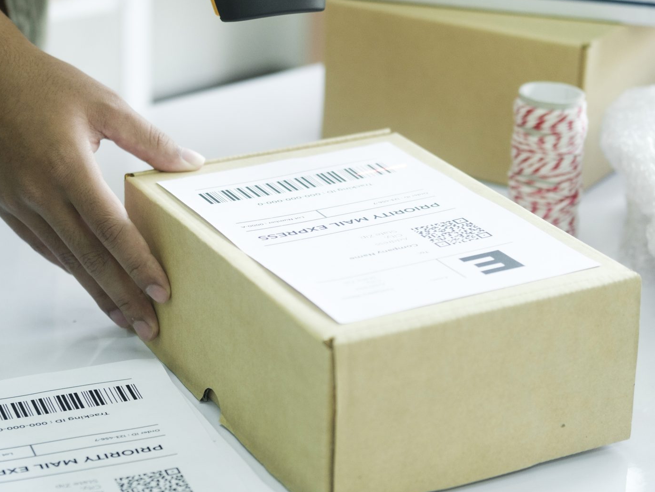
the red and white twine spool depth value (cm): 100
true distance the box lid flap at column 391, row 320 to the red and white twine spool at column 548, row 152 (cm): 29
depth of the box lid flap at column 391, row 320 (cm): 76
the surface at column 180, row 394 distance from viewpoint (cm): 87
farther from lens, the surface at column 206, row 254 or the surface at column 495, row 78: surface at column 495, row 78
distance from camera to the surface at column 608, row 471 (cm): 82
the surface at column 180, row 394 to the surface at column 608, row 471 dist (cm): 23
